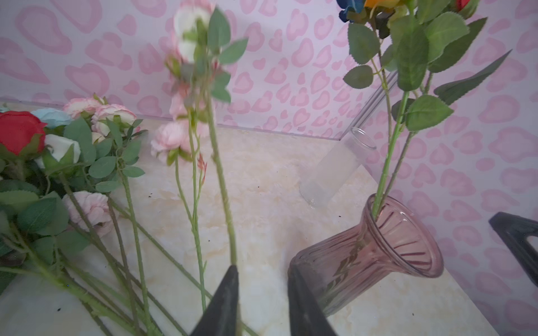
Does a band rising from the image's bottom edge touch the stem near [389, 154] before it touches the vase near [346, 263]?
No
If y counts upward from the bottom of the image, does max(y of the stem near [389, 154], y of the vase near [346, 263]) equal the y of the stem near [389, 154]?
Yes
